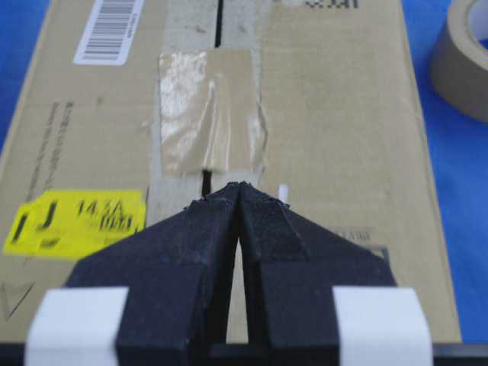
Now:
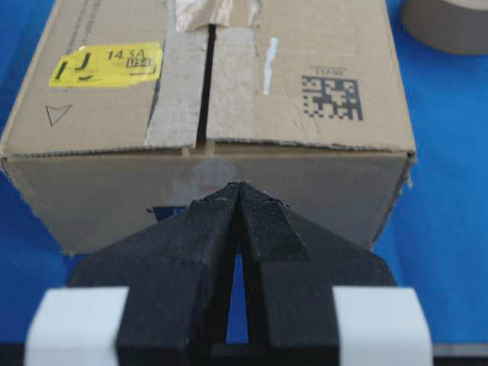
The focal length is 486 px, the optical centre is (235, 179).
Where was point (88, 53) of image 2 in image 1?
[54, 203]
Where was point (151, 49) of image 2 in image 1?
[131, 202]
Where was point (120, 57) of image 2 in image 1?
[93, 213]
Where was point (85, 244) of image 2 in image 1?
out of view
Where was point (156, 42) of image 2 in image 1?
[138, 190]
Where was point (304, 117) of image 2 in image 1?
hidden
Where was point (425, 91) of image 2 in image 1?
[454, 173]
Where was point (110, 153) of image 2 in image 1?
hidden
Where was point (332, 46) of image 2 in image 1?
[355, 195]
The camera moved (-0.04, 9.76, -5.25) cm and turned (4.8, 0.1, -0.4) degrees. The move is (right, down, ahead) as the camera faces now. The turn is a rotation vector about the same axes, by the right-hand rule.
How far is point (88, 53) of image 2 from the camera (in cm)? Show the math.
Match in image 1: (54, 203)
Lens distortion: small
Without the rotation = (54, 203) rotated by (-4.8, -0.1, 0.4) degrees = (51, 243)
Disparity in y = 243 - 53 = 190 px
Pixels from centre = 243 - 179 = 64 px
Depth = (focal length × move down - pixels from centre × move ahead) / disparity = (486 × 9.76 - 64 × (-5.25)) / 190 = (4743.36 - (-336)) / 190 = 5079.36 / 190 = 26.7 cm
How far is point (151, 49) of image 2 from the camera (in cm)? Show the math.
Match in image 1: (131, 202)
Lens distortion: small
Without the rotation = (131, 202) rotated by (-4.8, -0.1, 0.4) degrees = (129, 242)
Disparity in y = 242 - 49 = 193 px
Pixels from centre = 242 - 179 = 63 px
Depth = (focal length × move down - pixels from centre × move ahead) / disparity = (486 × 9.76 - 63 × (-5.25)) / 193 = (4743.36 - (-330.75)) / 193 = 5074.11 / 193 = 26.3 cm
